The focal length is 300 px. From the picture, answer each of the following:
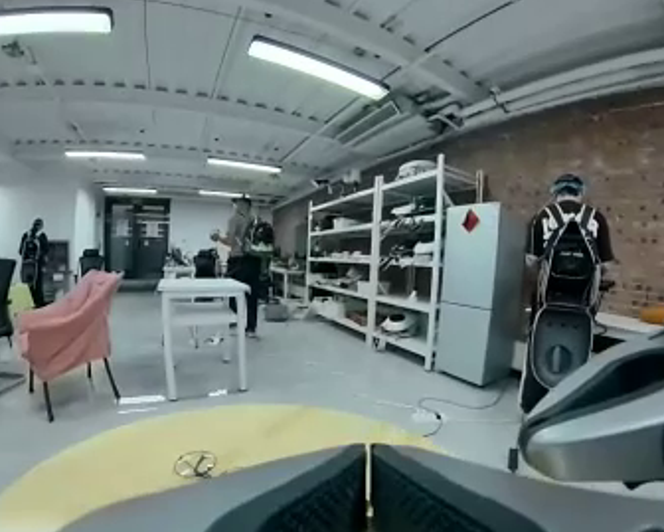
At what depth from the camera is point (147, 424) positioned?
409 millimetres

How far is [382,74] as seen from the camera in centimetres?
277.5

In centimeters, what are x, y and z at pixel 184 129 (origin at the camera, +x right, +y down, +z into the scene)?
(-227.3, -211.5, 429.0)

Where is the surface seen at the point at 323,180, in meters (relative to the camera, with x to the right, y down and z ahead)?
(-0.158, -1.400, 4.881)

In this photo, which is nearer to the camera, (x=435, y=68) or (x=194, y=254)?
(x=435, y=68)

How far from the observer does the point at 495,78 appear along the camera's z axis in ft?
8.193

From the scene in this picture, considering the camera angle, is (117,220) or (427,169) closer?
(427,169)

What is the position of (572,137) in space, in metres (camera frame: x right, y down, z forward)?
(2.010, -1.174, 2.016)

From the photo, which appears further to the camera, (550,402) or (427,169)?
(427,169)

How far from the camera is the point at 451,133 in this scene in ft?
10.370

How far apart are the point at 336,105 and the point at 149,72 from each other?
2171mm

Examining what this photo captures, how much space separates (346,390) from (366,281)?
1818 mm

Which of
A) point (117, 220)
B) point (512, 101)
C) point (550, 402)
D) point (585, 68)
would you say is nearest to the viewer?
point (550, 402)

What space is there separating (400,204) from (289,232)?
320.8cm

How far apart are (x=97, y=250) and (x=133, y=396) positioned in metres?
5.210

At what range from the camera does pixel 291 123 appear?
386.5cm

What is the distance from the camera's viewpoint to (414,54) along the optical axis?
226.7cm

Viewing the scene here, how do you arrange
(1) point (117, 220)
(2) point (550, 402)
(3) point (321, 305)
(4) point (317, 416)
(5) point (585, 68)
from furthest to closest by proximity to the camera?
(1) point (117, 220) > (3) point (321, 305) > (5) point (585, 68) > (4) point (317, 416) > (2) point (550, 402)

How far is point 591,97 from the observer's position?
71.70 inches

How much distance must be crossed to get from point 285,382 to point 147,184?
19.320 feet

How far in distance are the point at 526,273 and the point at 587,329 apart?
1235mm

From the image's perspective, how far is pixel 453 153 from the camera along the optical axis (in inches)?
126.69

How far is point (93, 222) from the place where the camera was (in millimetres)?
5858
